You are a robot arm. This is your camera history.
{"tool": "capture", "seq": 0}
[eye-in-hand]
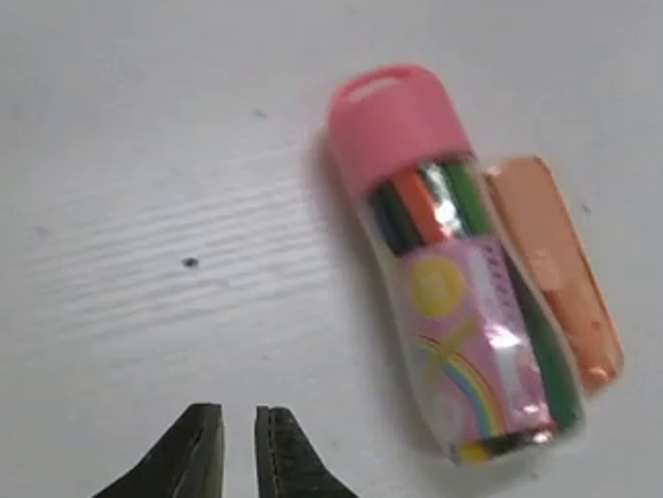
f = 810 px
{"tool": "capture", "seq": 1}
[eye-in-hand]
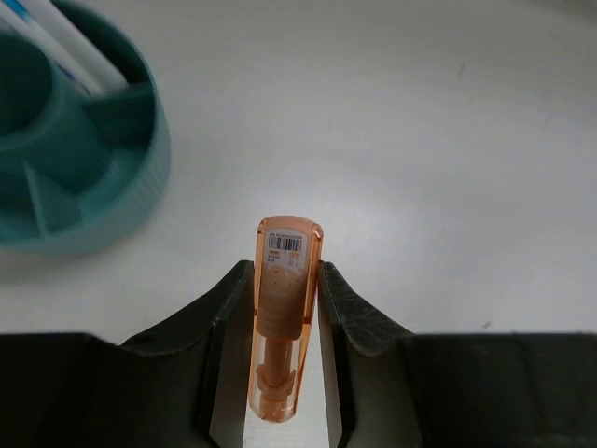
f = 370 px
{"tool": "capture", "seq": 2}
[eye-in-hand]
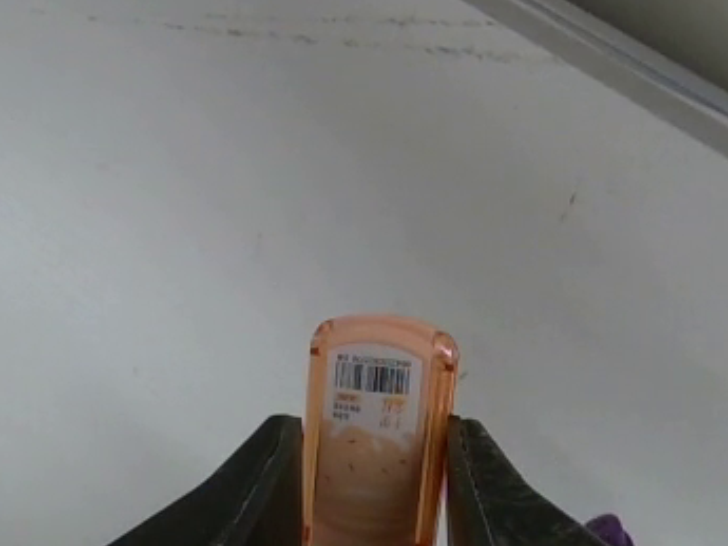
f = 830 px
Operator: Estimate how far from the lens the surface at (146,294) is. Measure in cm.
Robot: 34.0
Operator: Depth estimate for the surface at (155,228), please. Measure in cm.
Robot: 35.5
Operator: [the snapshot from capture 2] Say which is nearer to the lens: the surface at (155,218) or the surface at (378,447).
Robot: surface at (378,447)
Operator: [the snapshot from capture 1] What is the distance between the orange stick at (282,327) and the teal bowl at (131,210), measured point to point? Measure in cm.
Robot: 15.0
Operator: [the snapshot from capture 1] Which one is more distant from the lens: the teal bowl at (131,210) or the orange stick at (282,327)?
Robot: teal bowl
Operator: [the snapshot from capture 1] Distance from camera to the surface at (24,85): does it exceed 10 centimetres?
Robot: yep
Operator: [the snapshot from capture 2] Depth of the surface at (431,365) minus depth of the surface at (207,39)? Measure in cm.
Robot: -26.8
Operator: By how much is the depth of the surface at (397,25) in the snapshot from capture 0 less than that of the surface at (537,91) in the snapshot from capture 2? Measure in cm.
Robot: 7.7
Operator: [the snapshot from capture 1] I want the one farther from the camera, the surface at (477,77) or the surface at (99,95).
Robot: surface at (477,77)
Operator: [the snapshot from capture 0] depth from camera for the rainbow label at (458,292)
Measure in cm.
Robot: 24.1
